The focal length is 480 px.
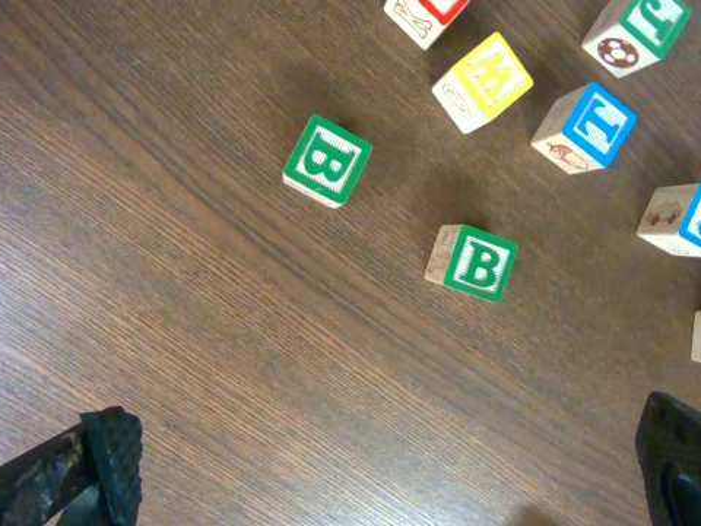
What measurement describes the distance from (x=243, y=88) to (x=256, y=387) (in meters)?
0.147

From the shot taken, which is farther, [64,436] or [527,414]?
[527,414]

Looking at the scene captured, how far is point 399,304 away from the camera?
24.6cm

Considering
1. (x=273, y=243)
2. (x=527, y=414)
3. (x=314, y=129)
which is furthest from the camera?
(x=527, y=414)

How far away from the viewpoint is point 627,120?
0.223 m

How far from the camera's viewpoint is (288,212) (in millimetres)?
237

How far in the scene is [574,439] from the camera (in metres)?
0.263

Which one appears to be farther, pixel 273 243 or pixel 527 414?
pixel 527 414

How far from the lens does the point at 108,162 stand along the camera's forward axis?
225mm

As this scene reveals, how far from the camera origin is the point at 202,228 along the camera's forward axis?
9.13 inches

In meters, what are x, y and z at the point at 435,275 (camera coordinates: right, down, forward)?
(0.042, 0.006, 0.231)

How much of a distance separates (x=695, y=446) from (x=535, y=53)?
22.9cm

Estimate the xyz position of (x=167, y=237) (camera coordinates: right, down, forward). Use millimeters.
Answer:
(-87, -12, 230)

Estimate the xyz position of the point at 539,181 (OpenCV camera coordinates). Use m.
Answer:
(0.102, -0.044, 0.251)

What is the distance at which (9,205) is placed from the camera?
221 millimetres

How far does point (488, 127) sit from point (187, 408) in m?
0.209

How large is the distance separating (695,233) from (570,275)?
6.4 cm

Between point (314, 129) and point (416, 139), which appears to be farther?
point (416, 139)

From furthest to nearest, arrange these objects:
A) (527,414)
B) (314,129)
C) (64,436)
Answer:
1. (527,414)
2. (314,129)
3. (64,436)

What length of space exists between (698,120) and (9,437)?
396 millimetres

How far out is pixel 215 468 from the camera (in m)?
0.240

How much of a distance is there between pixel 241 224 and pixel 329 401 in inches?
3.93

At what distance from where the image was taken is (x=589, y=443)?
0.866 ft
